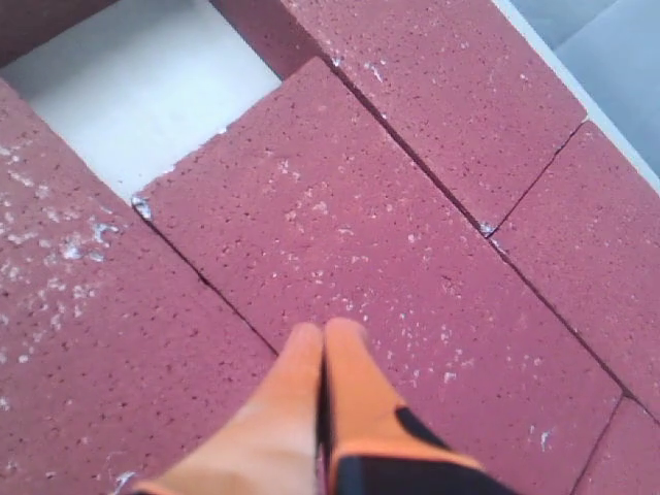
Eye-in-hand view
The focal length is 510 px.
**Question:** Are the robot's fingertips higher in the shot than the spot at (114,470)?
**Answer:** yes

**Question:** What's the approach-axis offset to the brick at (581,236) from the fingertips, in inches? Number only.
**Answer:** 6.2

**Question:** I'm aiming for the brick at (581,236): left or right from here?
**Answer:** right

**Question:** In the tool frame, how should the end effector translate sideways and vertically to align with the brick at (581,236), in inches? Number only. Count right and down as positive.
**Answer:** (5.5, 1.2)

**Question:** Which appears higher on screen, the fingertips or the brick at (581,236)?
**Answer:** the brick at (581,236)

